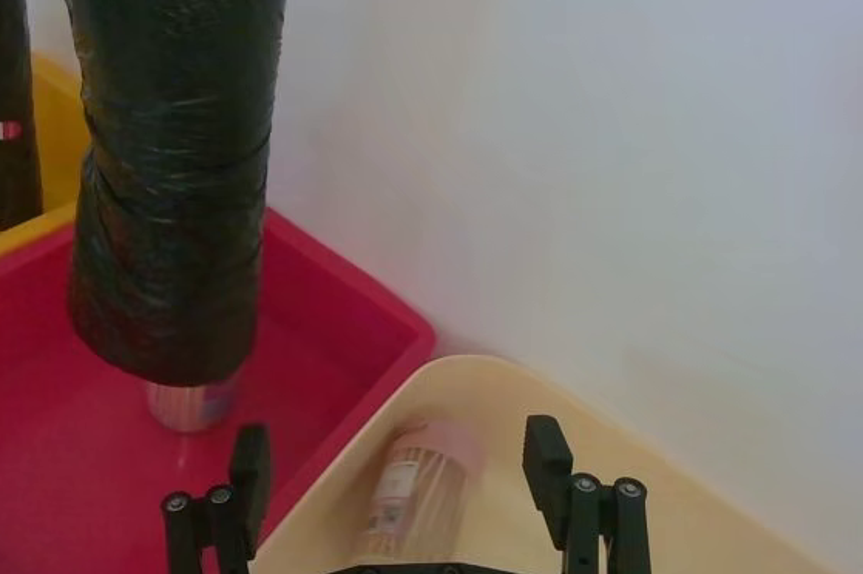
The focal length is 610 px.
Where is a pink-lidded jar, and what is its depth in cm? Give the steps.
Position in the image: (436, 459)
Edges: (376, 483), (463, 512)
Apparent span = √((463 - 376)² + (512 - 483)²) = 92 px
Actual span ≈ 4.3 cm
Depth = focal length · actual span / apparent span = 610 · 4.3 / 92 = 28.5 cm
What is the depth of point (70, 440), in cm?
28.6
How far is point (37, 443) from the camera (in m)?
0.282
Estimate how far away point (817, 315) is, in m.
0.234
